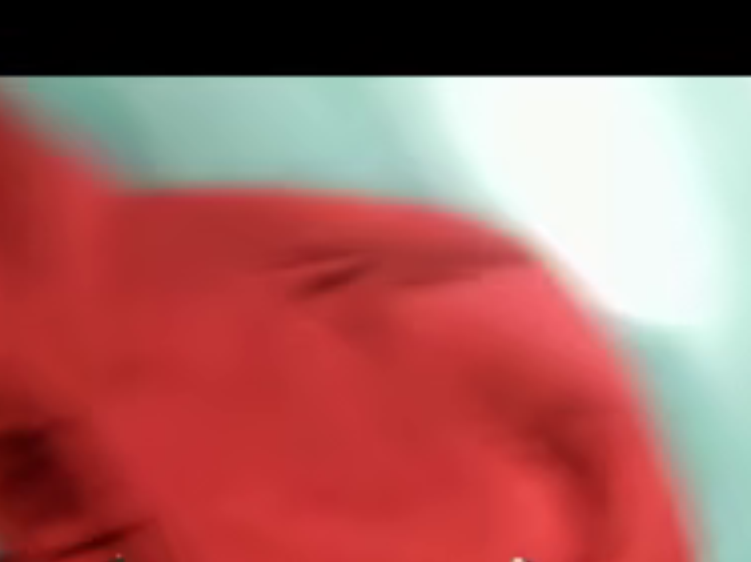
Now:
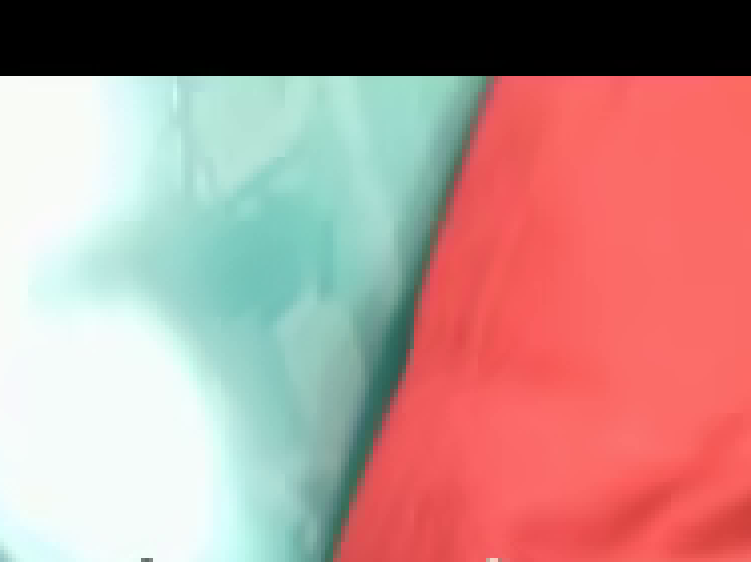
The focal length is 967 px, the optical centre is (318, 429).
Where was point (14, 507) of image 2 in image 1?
out of view
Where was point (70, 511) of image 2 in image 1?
out of view
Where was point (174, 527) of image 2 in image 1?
out of view
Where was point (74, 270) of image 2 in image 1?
out of view
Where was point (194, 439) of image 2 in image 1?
out of view
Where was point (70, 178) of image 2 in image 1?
out of view
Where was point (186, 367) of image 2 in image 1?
out of view
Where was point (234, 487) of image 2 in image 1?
out of view
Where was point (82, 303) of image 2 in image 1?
out of view
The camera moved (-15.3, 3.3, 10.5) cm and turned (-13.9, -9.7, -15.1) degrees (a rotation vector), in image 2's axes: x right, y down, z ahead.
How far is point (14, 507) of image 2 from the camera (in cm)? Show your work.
Match in image 1: out of view, so can't triangulate
Estimated depth ~ 26.5 cm
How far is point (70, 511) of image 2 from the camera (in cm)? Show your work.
Match in image 1: out of view, so can't triangulate
Estimated depth ~ 26.9 cm
